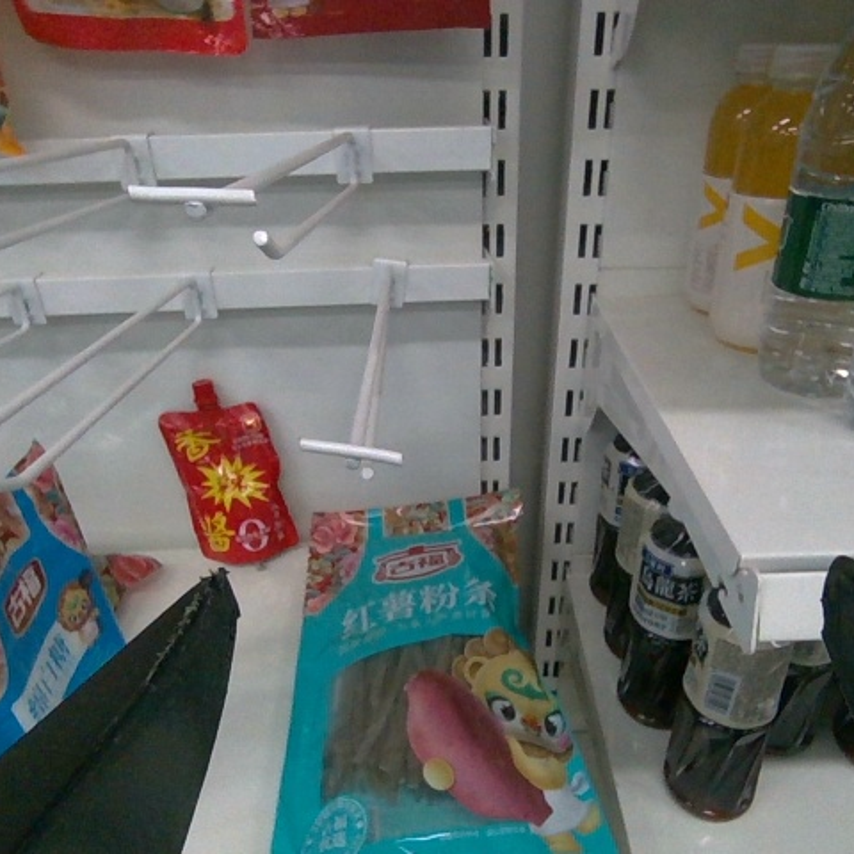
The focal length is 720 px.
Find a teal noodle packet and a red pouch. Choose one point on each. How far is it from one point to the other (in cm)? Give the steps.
Teal noodle packet: at (431, 742), depth ≈ 44.5 cm
Red pouch: at (221, 449), depth ≈ 62.5 cm
Offset across the image ≈ 26.4 cm
Depth offset = 62.5 - 44.5 = 18.0 cm
Straight-line distance = √(offset across the image² + depth offset²) = √(26.4² + 18.0²) = 32.0 cm
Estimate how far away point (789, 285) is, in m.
0.409
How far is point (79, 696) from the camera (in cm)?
7.5
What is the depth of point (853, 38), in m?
0.357
